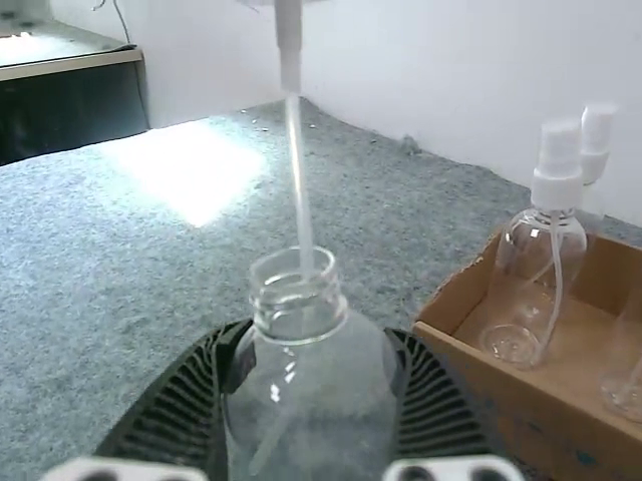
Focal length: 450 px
The bottle at (306, 391) and the spot at pixel (440, 250) differ in depth, and the closer of them is the bottle at (306, 391).
Out of the spot at pixel (26, 51) and the spot at pixel (335, 443), closest to the camera is the spot at pixel (335, 443).
In this image, the depth of the spot at pixel (227, 18) is roughly 804 millimetres.
Measured from the camera, the spot at pixel (73, 43) is 1145 millimetres away.
The spot at pixel (105, 373) appears at a camera distance of 269 millimetres.
As the crow flies, the spot at pixel (73, 43) to the bottle at (306, 391) is 1339 millimetres.
Along the camera's viewing axis, the spot at pixel (343, 400) is 100 millimetres out.
A straight line from the spot at pixel (335, 443) to the spot at pixel (440, 250) would be 333 millimetres long.
